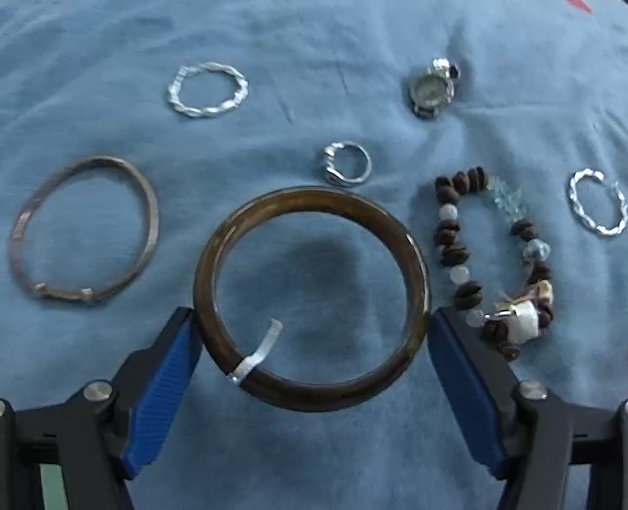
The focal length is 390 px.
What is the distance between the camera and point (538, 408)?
0.225 feet

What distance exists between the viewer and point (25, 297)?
0.406 feet

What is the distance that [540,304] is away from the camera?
5.30 inches

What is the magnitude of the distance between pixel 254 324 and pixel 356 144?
0.294 feet

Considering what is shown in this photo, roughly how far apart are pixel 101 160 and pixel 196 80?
0.064 meters

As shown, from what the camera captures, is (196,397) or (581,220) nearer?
(196,397)

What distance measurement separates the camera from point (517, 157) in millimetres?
171

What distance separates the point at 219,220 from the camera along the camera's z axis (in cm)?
14.6

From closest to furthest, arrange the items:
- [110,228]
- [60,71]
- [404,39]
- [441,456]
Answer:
[441,456] → [110,228] → [60,71] → [404,39]

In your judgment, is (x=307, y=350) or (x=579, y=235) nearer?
(x=307, y=350)

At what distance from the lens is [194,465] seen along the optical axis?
0.108m

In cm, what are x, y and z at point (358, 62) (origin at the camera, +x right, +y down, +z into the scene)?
(2.4, -10.4, 19.2)

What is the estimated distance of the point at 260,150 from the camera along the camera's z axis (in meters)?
0.161

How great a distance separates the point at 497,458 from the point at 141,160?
0.165 m

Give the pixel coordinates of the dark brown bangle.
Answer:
[411,263]

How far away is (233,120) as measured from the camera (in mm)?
167

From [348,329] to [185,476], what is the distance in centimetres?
7.5

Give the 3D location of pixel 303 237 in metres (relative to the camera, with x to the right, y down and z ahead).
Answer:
(-0.004, -0.007, 0.146)
